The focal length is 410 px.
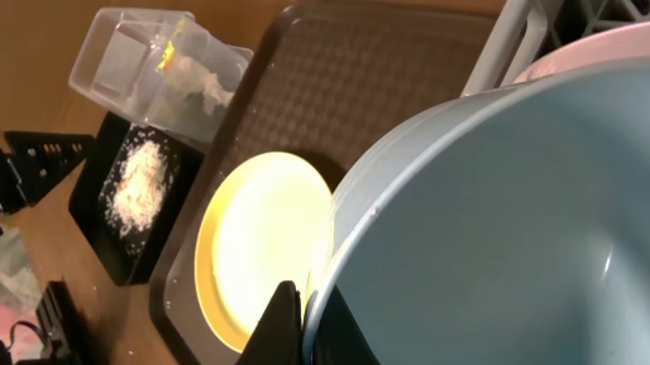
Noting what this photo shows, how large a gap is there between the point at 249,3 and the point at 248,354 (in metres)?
0.56

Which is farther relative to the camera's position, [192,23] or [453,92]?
[192,23]

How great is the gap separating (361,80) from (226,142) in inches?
7.24

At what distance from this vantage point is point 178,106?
0.46 metres

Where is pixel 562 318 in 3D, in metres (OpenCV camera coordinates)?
(0.078, 0.045, 0.141)

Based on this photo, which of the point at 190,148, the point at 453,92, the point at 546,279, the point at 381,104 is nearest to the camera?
the point at 546,279

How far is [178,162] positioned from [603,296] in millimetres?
494

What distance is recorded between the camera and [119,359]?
0.52 m

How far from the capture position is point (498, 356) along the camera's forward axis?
0.463ft

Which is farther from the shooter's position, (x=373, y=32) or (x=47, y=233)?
(x=47, y=233)

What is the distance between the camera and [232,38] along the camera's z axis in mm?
547

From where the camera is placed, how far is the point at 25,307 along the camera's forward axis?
39.50 inches

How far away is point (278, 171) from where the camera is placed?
407 millimetres

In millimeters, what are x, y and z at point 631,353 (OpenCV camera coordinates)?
(95, 53, 135)

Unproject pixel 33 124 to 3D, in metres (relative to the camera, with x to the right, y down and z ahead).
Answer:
(-0.650, -0.129, 0.863)

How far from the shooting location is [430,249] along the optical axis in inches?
5.07

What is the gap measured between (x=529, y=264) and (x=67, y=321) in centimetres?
66.8

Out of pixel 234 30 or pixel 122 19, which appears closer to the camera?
pixel 234 30

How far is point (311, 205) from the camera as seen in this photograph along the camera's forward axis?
37.8cm

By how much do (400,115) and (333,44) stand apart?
4.83 inches

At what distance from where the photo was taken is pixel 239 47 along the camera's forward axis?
1.649ft

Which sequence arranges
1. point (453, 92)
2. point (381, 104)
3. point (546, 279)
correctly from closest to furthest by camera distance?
1. point (546, 279)
2. point (453, 92)
3. point (381, 104)

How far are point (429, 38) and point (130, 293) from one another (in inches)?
18.83
